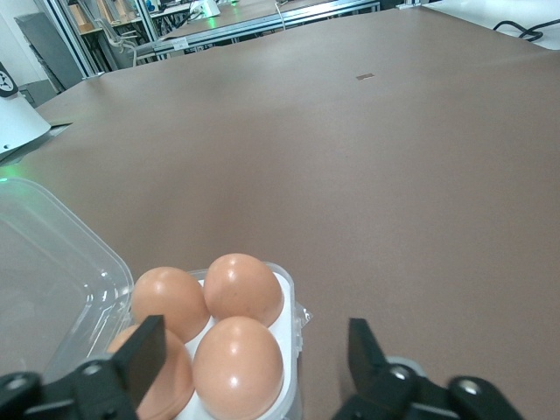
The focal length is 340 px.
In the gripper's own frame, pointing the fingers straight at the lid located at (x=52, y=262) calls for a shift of 12.2 cm to the left and 2.6 cm up.
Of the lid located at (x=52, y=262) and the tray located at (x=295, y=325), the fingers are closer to the tray.
